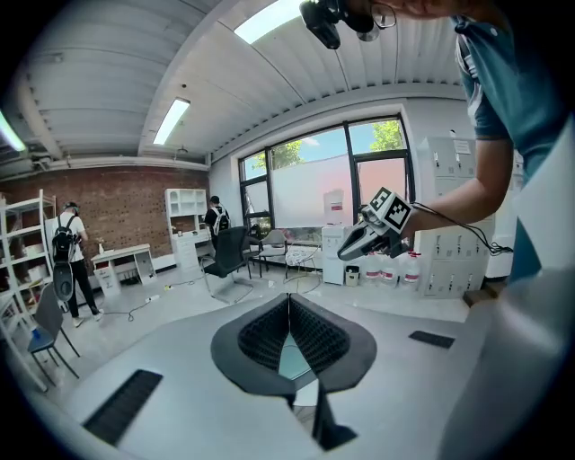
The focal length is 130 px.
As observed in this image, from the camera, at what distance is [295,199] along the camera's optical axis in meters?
3.009

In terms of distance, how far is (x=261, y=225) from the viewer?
11.913ft

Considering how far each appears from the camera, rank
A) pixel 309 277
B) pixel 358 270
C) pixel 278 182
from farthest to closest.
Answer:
pixel 278 182 > pixel 309 277 > pixel 358 270

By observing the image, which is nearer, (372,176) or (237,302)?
(237,302)

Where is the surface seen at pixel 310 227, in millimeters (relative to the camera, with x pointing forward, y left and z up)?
(2995, -504, -35)

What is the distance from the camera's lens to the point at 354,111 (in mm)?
1771

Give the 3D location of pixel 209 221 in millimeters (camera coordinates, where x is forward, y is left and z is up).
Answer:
(2948, 1851, 112)

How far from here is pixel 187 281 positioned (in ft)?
7.491

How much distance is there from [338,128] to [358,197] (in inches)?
56.09

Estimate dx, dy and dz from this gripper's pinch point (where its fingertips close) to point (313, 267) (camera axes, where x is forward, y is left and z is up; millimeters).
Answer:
(2514, -498, -774)

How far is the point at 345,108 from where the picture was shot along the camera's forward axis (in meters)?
1.787

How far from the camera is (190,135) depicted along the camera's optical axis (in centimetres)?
235.6

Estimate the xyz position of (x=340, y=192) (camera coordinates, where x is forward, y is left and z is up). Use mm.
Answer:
(1982, -806, 519)

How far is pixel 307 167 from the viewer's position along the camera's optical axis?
272.1 cm

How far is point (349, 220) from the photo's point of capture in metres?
2.501

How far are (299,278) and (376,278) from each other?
1.308m

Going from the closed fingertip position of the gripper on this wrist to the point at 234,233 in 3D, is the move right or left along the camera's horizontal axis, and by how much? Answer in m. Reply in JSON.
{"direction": "left", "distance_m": 0.725}

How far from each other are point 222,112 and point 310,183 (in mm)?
2268

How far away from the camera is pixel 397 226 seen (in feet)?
0.773

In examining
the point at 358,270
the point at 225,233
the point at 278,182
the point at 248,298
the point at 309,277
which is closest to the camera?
the point at 225,233

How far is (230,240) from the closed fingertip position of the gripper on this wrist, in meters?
1.772

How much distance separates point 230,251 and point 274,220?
1722 millimetres

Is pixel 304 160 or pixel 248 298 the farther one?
pixel 304 160

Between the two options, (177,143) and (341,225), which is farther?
(177,143)

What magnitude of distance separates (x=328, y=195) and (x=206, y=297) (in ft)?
8.202

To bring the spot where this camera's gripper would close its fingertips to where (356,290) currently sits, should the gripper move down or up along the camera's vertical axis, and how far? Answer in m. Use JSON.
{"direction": "down", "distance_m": 0.930}

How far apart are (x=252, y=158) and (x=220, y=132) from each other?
3.570ft
